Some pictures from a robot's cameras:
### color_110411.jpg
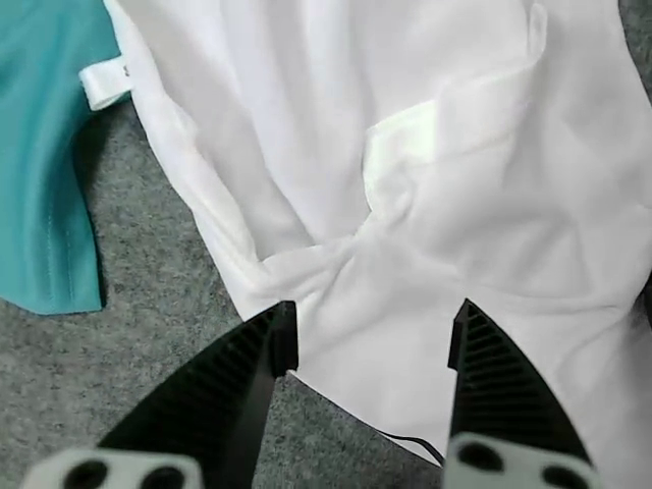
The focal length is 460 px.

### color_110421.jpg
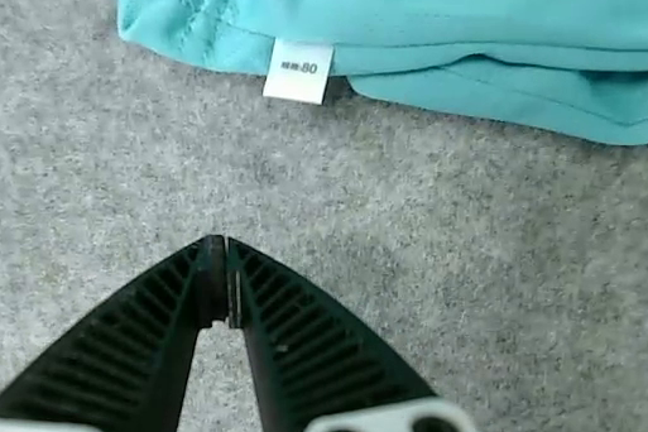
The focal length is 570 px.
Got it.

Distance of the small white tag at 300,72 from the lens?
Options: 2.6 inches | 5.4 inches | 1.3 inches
5.4 inches
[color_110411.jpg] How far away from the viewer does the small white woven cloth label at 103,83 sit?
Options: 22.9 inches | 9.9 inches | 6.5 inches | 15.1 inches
6.5 inches
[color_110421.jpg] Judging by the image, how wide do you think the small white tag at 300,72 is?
0.6 inches.
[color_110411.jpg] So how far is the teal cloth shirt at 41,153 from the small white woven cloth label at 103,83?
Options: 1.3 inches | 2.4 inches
1.3 inches
